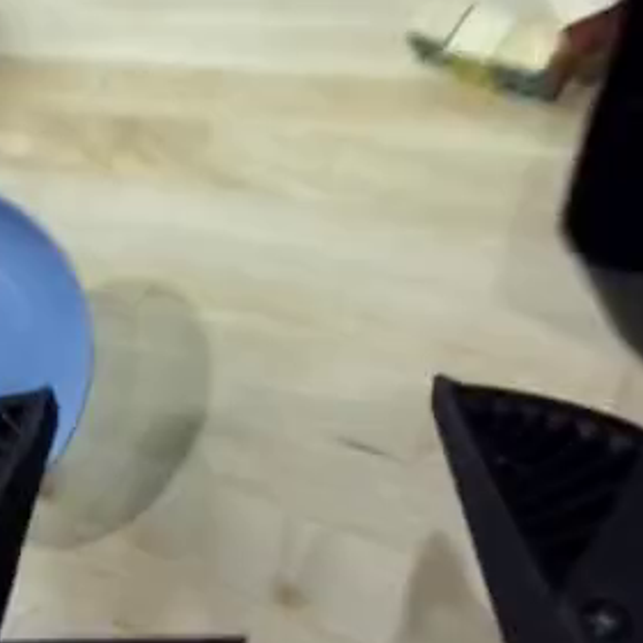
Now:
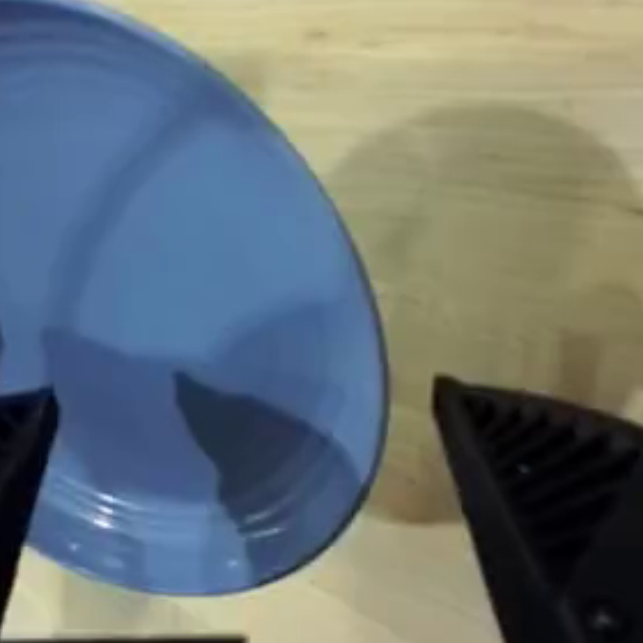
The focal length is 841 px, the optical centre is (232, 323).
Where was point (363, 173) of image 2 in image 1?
[167, 387]
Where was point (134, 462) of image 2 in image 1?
out of view
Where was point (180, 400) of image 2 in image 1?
hidden
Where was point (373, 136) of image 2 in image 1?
[178, 363]
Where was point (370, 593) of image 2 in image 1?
out of view
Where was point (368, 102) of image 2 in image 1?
[178, 340]
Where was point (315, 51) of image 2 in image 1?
[149, 300]
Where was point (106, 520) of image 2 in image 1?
out of view
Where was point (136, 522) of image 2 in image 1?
out of view
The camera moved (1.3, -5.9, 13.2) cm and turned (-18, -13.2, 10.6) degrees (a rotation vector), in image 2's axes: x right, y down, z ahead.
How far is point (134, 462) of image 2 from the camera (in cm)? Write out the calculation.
Same point in image 1: out of view, so can't triangulate
Depth ≈ 24.6 cm
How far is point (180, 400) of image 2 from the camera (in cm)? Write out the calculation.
Same point in image 1: hidden, so can't triangulate
Depth ≈ 22.8 cm
